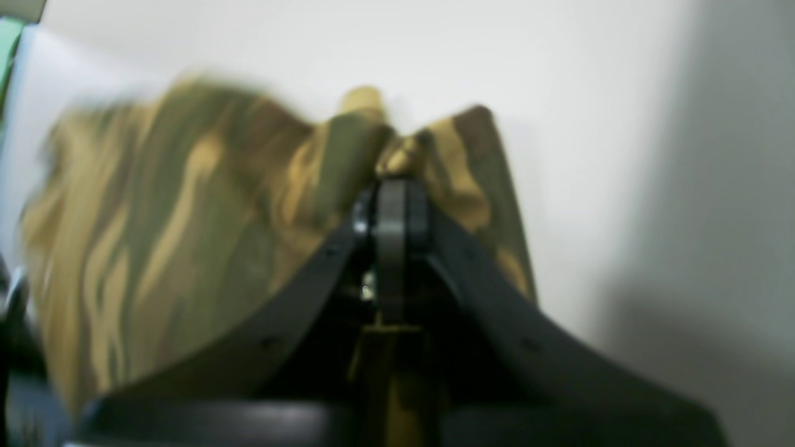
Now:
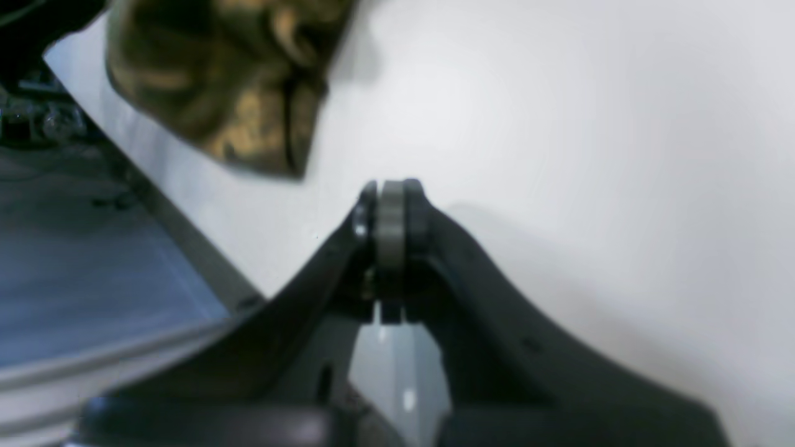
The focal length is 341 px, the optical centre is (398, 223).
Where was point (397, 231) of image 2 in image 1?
moved
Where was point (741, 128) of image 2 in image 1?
out of view
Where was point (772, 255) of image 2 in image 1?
out of view
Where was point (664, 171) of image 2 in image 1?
out of view
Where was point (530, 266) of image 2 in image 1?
out of view
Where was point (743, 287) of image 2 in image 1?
out of view
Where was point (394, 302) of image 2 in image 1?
on the gripper
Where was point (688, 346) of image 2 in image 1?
out of view
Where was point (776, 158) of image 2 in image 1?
out of view
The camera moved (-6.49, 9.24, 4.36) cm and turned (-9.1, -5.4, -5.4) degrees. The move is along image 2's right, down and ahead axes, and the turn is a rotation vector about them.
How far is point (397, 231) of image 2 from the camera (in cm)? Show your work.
Same point in image 1: it moved, so can't triangulate
Estimated depth: about 8.8 cm
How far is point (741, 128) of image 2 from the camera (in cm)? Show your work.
Same point in image 1: out of view, so can't triangulate
Estimated depth: about 7.8 cm
